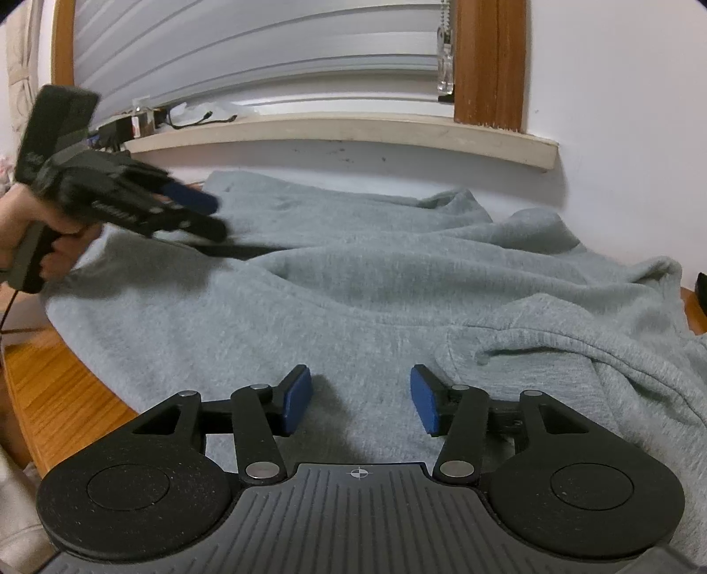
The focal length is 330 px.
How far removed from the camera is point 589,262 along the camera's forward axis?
25.7cm

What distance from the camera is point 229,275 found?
0.198 meters

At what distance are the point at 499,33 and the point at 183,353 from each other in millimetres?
377

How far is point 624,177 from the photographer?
0.824 ft

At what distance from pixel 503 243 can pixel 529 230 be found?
0.031 metres

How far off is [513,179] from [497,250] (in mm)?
137

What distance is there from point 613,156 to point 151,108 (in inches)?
30.96

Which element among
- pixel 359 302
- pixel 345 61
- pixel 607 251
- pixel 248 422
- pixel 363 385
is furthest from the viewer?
pixel 345 61

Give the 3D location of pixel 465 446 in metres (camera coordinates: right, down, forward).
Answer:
(0.023, 0.034, 0.066)

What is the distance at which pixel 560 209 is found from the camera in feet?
1.006

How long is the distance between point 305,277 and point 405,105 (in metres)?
0.348

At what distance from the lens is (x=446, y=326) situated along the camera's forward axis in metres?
0.171

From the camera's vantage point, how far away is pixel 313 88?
0.448 meters

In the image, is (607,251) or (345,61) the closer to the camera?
(607,251)

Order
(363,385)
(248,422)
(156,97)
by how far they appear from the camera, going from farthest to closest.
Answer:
(156,97)
(363,385)
(248,422)

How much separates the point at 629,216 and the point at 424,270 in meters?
0.273

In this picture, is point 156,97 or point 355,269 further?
point 156,97

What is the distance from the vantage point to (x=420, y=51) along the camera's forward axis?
1.119ft

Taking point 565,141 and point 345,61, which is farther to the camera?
point 345,61

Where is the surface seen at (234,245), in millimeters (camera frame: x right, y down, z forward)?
(-109, -43, 267)

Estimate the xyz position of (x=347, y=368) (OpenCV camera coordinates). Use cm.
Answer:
(-0.7, 3.5, 15.5)

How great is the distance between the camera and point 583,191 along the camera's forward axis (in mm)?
284

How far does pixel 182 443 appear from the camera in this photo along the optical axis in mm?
61
